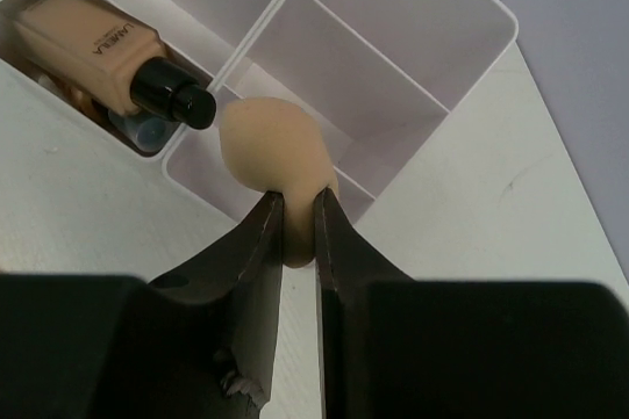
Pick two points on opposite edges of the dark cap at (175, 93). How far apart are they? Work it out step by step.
Physical size ~ 2.1 cm
Edges: (164, 117), (186, 72)
Apparent size = sqrt((186 - 164)**2 + (117 - 72)**2) = 50 px
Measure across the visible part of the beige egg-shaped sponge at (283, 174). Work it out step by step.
Physical size ~ 2.5 cm
Edges: (257, 190), (326, 148)
Apparent size = sqrt((326 - 257)**2 + (190 - 148)**2) = 81 px
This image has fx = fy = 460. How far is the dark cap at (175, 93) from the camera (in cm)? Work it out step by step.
Distance from the camera = focal length * physical size / apparent size = 460 * 2.1 / 50 = 19.3 cm
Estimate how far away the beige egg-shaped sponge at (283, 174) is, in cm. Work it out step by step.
Distance from the camera = focal length * physical size / apparent size = 460 * 2.5 / 81 = 14.2 cm
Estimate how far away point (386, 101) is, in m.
0.24
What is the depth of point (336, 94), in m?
0.27
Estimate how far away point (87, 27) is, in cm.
19.0
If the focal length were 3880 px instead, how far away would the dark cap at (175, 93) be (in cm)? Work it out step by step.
Distance from the camera = focal length * physical size / apparent size = 3880 * 2.1 / 50 = 163.0 cm
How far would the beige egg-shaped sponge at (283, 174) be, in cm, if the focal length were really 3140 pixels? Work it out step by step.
Distance from the camera = focal length * physical size / apparent size = 3140 * 2.5 / 81 = 96.9 cm
